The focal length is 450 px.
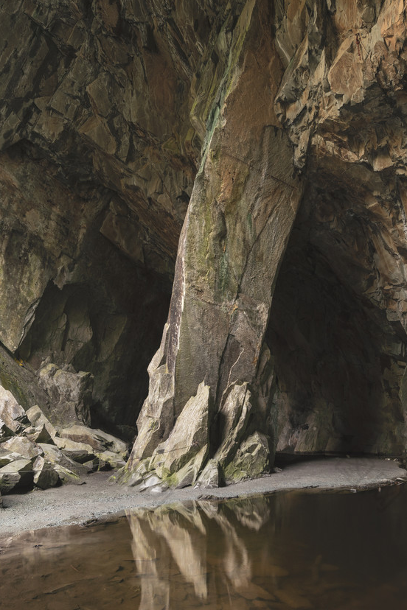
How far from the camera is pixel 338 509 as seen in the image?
22.3 ft

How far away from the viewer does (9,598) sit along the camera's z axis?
366 centimetres

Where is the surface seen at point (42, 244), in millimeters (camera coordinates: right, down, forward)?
(-6793, -2539, 19665)

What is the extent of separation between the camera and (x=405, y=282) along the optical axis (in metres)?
14.3

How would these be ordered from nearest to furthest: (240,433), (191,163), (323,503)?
(323,503) < (240,433) < (191,163)

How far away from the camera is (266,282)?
13.9 metres

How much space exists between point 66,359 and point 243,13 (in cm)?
1463

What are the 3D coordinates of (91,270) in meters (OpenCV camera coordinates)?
(-5.06, -1.53, 20.97)

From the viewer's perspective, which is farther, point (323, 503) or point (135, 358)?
point (135, 358)

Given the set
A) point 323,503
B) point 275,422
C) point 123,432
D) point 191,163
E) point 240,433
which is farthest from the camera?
point 123,432

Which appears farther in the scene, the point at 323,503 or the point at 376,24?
the point at 376,24

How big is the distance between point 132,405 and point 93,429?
21.4 feet

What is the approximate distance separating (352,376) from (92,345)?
1297 centimetres

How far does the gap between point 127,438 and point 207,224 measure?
12.8 meters

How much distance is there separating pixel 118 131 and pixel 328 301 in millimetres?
11855

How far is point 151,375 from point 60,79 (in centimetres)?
1180

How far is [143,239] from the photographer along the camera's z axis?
2144 centimetres

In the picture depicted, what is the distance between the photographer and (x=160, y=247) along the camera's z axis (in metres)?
21.4

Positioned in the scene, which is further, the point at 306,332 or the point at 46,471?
the point at 306,332

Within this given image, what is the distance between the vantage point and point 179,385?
40.7 feet

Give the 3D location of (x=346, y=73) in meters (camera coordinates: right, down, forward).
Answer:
(3.23, -5.19, 10.41)

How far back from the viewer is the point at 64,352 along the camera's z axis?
20.3 meters

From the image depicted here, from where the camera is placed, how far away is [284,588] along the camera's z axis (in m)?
3.54
